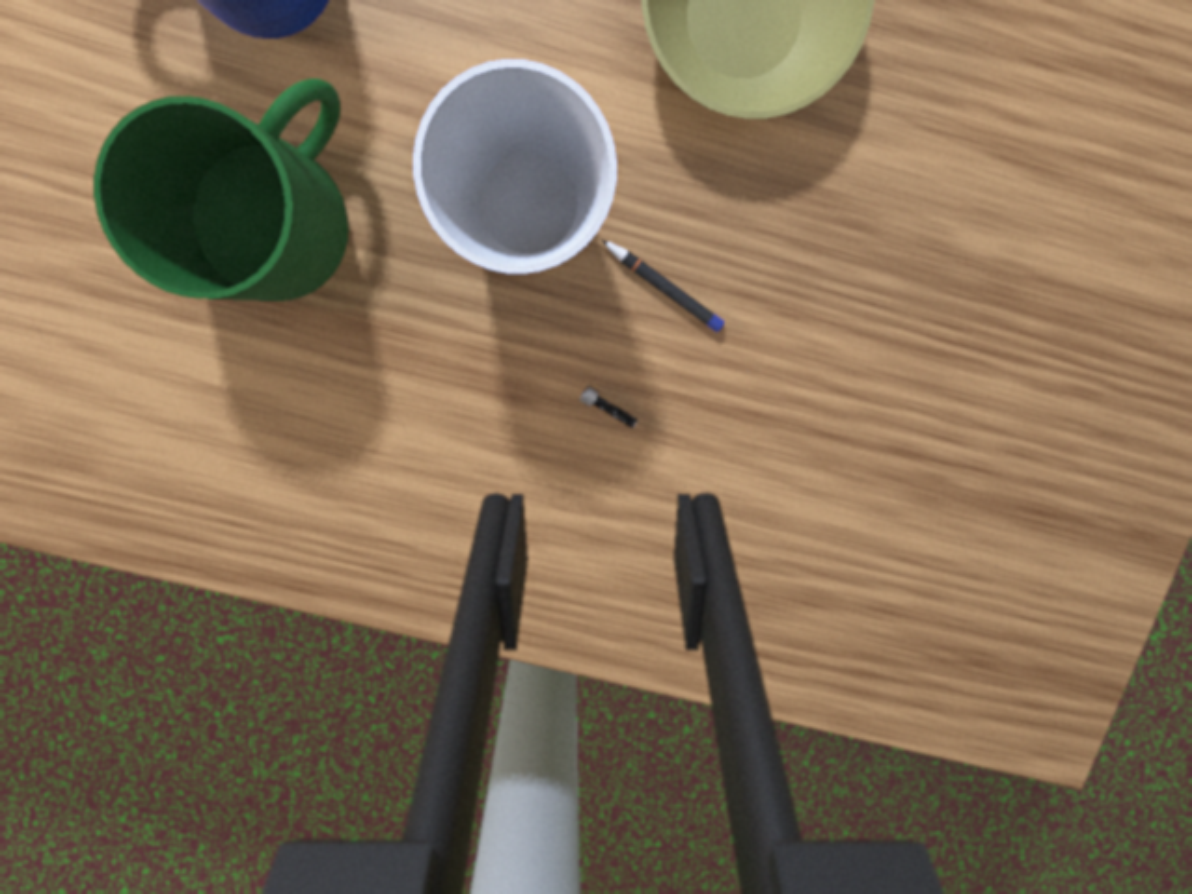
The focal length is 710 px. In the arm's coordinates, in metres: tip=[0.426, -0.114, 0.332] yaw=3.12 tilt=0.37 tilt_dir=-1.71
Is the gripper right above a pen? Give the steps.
Pen: at (667, 287)
Going straight down, the gripper lands at: (579, 380)
Error right in the picture ≈ 0.052 m
Error up in the picture ≈ 0.054 m
Picture right, in the arm's axes = (cos(yaw), sin(yaw)) = (cos(3.12), sin(3.12)) = (-1.000, 0.022)
Picture up, in the arm's axes = (-sin(yaw), cos(yaw)) = (-0.022, -1.000)
Move = error right * picture right + error up * picture up = 0.052 * (-1.000, 0.022) + 0.054 * (-0.022, -1.000) = (-0.053, -0.053) m
Target = tip + move = (0.426, -0.114) + (-0.053, -0.053) = (0.373, -0.167) m
Distance to move = sqrt((-0.053)^2 + (-0.053)^2) = 0.075 m
Lined up (within 0.02 m)? 0.075 >= 0.02, so no
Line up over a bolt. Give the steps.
Bolt: at (608, 406)
Going straight down, the gripper lands at: (579, 380)
Error right in the picture ≈ 0.017 m
Error up in the picture ≈ -0.015 m
Picture right, in the arm's axes = (cos(yaw), sin(yaw)) = (cos(3.12), sin(3.12)) = (-1.000, 0.022)
Picture up, in the arm's axes = (-sin(yaw), cos(yaw)) = (-0.022, -1.000)
Move = error right * picture right + error up * picture up = 0.017 * (-1.000, 0.022) + (-0.015) * (-0.022, -1.000) = (-0.017, 0.015) m
Target = tip + move = (0.426, -0.114) + (-0.017, 0.015) = (0.409, -0.099) m
Distance to move = sqrt((-0.017)^2 + 0.015^2) = 0.023 m
Lined up already (within 0.02 m)? 0.023 >= 0.02, so no
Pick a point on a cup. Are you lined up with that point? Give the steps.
Cup: at (514, 166)
Going straight down, the gripper lands at: (579, 380)
Error right in the picture ≈ -0.035 m
Error up in the picture ≈ 0.122 m
Picture right, in the arm's axes = (cos(yaw), sin(yaw)) = (cos(3.12), sin(3.12)) = (-1.000, 0.022)
Picture up, in the arm's axes = (-sin(yaw), cos(yaw)) = (-0.022, -1.000)
Move = error right * picture right + error up * picture up = -0.035 * (-1.000, 0.022) + 0.122 * (-0.022, -1.000) = (0.032, -0.123) m
Target = tip + move = (0.426, -0.114) + (0.032, -0.123) = (0.458, -0.237) m
Distance to move = sqrt(0.032^2 + (-0.123)^2) = 0.127 m
Lined up (within 0.02 m)? 0.127 >= 0.02, so no
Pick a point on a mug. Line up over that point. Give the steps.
Mug: at (224, 198)
Going straight down, the gripper lands at: (579, 380)
Error right in the picture ≈ -0.198 m
Error up in the picture ≈ 0.106 m
Picture right, in the arm's axes = (cos(yaw), sin(yaw)) = (cos(3.12), sin(3.12)) = (-1.000, 0.022)
Picture up, in the arm's axes = (-sin(yaw), cos(yaw)) = (-0.022, -1.000)
Move = error right * picture right + error up * picture up = -0.198 * (-1.000, 0.022) + 0.106 * (-0.022, -1.000) = (0.196, -0.110) m
Target = tip + move = (0.426, -0.114) + (0.196, -0.110) = (0.622, -0.224) m
Distance to move = sqrt(0.196^2 + (-0.110)^2) = 0.225 m
Lined up already (within 0.02 m)? 0.225 >= 0.02, so no
